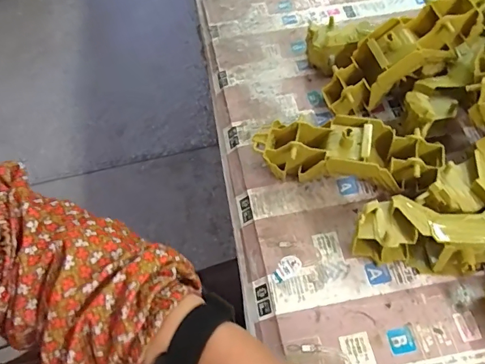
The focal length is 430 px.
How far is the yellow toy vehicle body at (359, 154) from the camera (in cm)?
42.5
